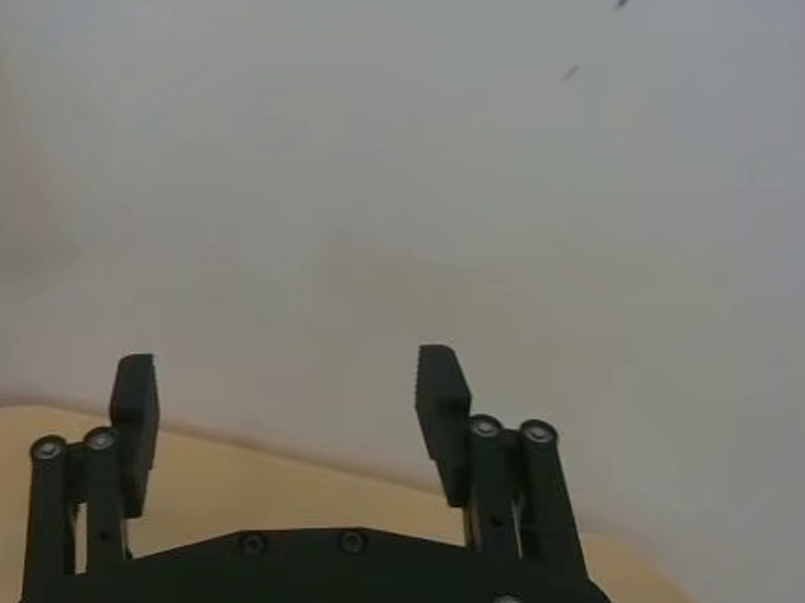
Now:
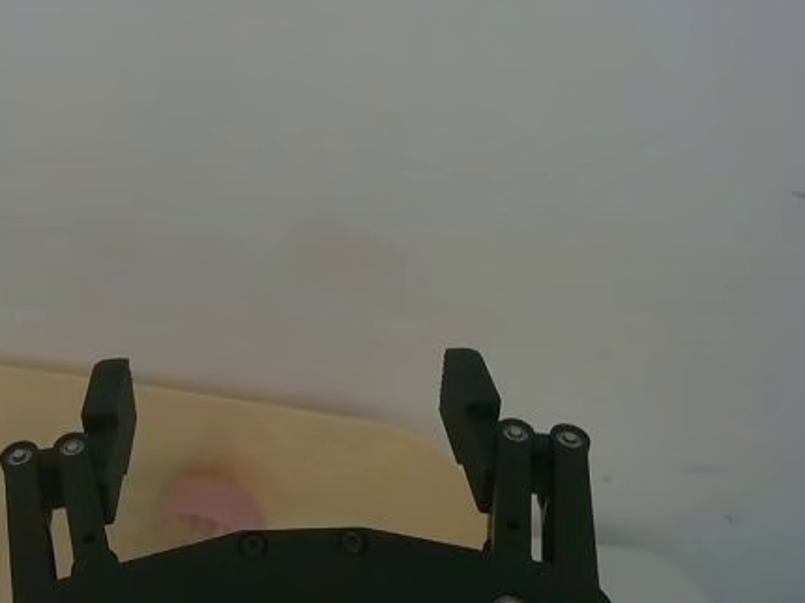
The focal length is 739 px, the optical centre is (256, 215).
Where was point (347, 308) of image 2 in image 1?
[571, 420]
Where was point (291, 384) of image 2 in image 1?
hidden
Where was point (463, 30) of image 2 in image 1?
[732, 153]
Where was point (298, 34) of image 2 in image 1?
[552, 152]
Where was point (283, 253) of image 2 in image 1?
[509, 361]
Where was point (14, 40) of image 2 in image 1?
[266, 148]
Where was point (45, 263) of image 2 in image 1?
[266, 353]
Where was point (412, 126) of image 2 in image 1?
[664, 244]
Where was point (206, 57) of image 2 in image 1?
[454, 169]
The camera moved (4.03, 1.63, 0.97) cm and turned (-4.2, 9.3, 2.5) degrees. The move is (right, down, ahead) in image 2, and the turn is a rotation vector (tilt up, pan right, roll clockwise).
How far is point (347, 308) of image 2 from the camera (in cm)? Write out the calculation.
Same point in image 1: (571, 420)
Lens distortion: small
With the camera's turn undone = (571, 420) rotated by (4.2, -9.3, -2.5) degrees = (440, 343)
Parallax in x = 440 - 347 = 93 px
Pixels from centre = 440 - 256 = 184 px
Depth = (focal length × move right - pixels from centre × move ahead) / parallax = (739 × 4.03 - 184 × 0.97) / 93 = (2978.17 - 178.48) / 93 = 2799.69 / 93 = 30.1 cm
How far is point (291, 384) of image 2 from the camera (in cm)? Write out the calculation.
Same point in image 1: hidden, so can't triangulate
Depth ≈ 32.1 cm
